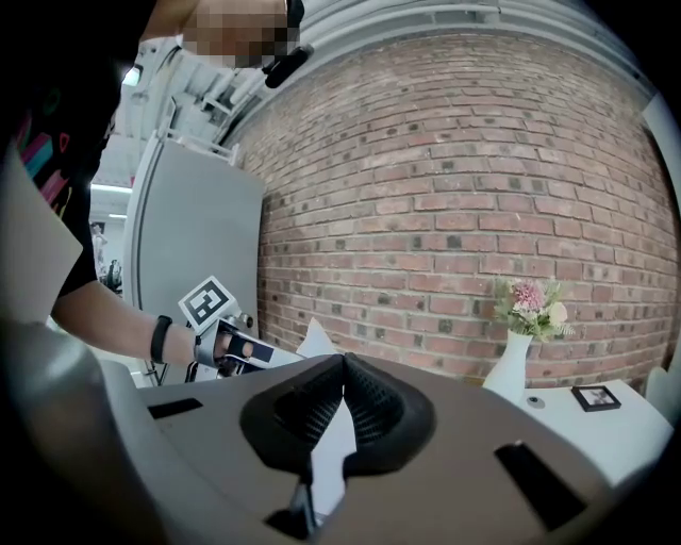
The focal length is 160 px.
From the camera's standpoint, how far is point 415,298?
0.46 metres

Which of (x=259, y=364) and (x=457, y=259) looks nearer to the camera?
(x=259, y=364)

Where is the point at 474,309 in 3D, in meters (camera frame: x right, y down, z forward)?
(0.365, 0.097, 0.371)

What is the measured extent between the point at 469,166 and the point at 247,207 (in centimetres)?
89.0

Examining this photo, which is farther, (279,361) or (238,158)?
(238,158)

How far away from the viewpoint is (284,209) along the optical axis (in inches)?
29.26

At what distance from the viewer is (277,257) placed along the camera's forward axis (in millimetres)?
769

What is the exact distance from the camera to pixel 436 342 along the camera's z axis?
1.377 feet

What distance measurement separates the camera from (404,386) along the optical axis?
60mm

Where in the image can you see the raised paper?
(316,339)

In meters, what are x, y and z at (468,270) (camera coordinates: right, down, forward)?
(0.347, -0.010, 0.379)

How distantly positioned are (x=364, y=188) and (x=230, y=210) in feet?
1.88

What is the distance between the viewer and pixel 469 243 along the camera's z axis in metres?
0.38

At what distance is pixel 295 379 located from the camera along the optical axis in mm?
66

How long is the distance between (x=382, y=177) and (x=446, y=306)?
0.46 meters

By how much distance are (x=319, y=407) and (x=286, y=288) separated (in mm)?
711

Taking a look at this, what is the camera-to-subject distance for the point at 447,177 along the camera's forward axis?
394 millimetres

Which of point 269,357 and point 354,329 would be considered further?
point 354,329
